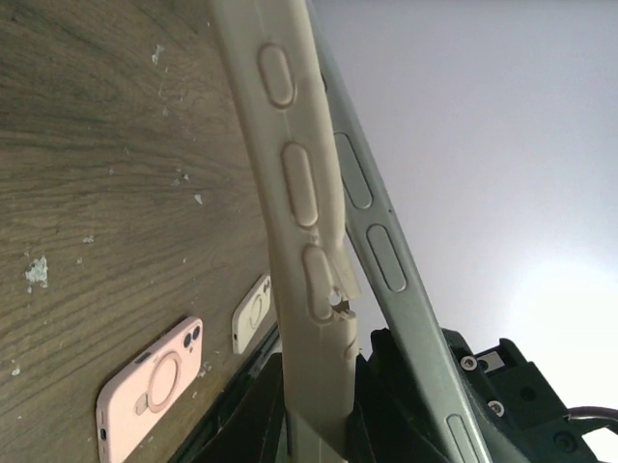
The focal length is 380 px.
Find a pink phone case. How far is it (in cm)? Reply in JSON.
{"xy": [138, 395], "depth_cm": 32.5}
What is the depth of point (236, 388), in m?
0.597
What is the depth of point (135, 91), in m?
0.293
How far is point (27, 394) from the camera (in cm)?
22.9
